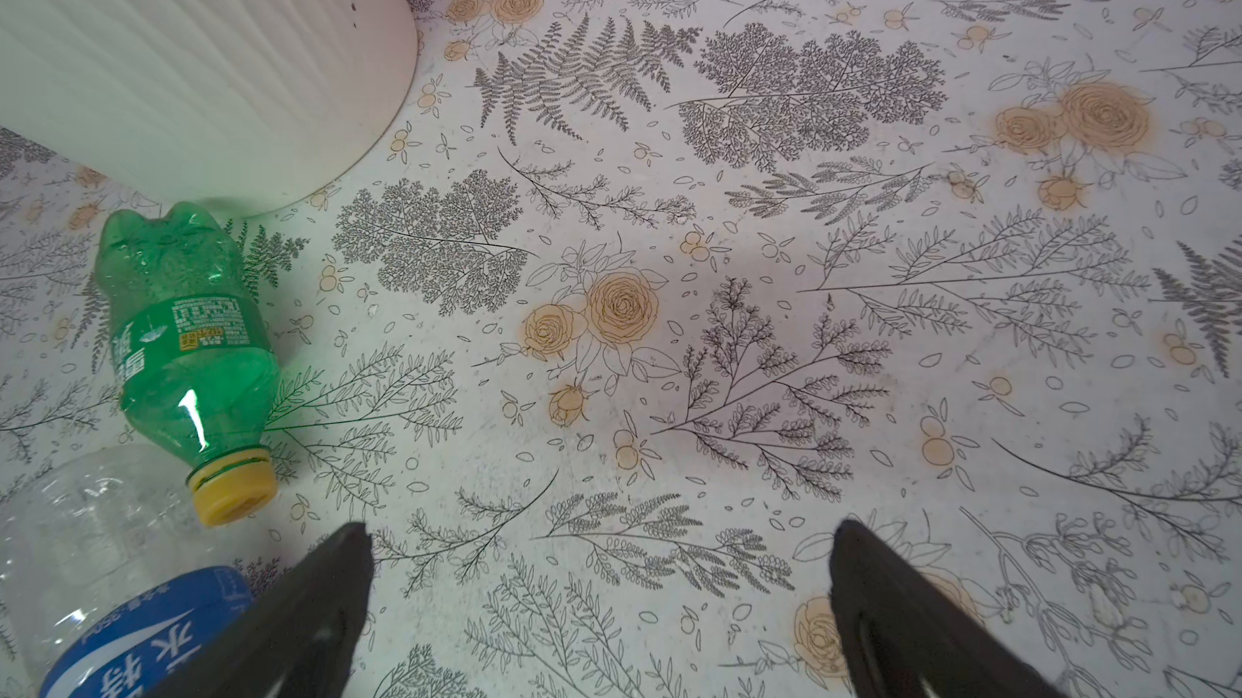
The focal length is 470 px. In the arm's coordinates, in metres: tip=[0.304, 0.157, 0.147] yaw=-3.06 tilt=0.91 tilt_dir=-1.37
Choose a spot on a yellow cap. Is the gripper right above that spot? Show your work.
Yellow cap: at (232, 484)
Where the gripper would land: (638, 531)
Gap right in the image ≈ -0.176 m
Gap up in the image ≈ 0.018 m
Image right, in the arm's axes = (cos(yaw), sin(yaw)) = (cos(-3.06), sin(-3.06)) = (-0.997, -0.082)
Image up, in the arm's axes = (-sin(yaw), cos(yaw)) = (0.082, -0.997)
Move = gap right × image right + gap up × image up = -0.176 × (-0.997, -0.082) + 0.018 × (0.082, -0.997) = (0.177, -0.004) m
New position = tip + move = (0.304, 0.157) + (0.177, -0.004) = (0.481, 0.153) m
Distance to move = √(0.177² + (-0.004)²) = 0.177 m
Lined up (within 0.02 m)? 0.177 ≥ 0.02, so no
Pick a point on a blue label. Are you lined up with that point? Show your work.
Blue label: at (133, 648)
Where the gripper would land: (638, 531)
Gap right in the image ≈ -0.180 m
Gap up in the image ≈ -0.034 m
Image right, in the arm's axes = (cos(yaw), sin(yaw)) = (cos(-3.06), sin(-3.06)) = (-0.997, -0.082)
Image up, in the arm's axes = (-sin(yaw), cos(yaw)) = (0.082, -0.997)
Move = gap right × image right + gap up × image up = -0.180 × (-0.997, -0.082) + (-0.034) × (0.082, -0.997) = (0.177, 0.049) m
New position = tip + move = (0.304, 0.157) + (0.177, 0.049) = (0.481, 0.206) m
Distance to move = √(0.177² + 0.049²) = 0.184 m
Lined up (within 0.02 m)? 0.184 ≥ 0.02, so no
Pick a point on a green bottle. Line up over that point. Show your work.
Green bottle: at (194, 361)
Where the gripper would land: (638, 531)
Gap right in the image ≈ -0.197 m
Gap up in the image ≈ 0.066 m
Image right, in the arm's axes = (cos(yaw), sin(yaw)) = (cos(-3.06), sin(-3.06)) = (-0.997, -0.082)
Image up, in the arm's axes = (-sin(yaw), cos(yaw)) = (0.082, -0.997)
Move = gap right × image right + gap up × image up = -0.197 × (-0.997, -0.082) + 0.066 × (0.082, -0.997) = (0.202, -0.050) m
New position = tip + move = (0.304, 0.157) + (0.202, -0.050) = (0.506, 0.107) m
Distance to move = √(0.202² + (-0.050)²) = 0.208 m
Lined up before the move (within 0.02 m)? 0.208 ≥ 0.02, so no
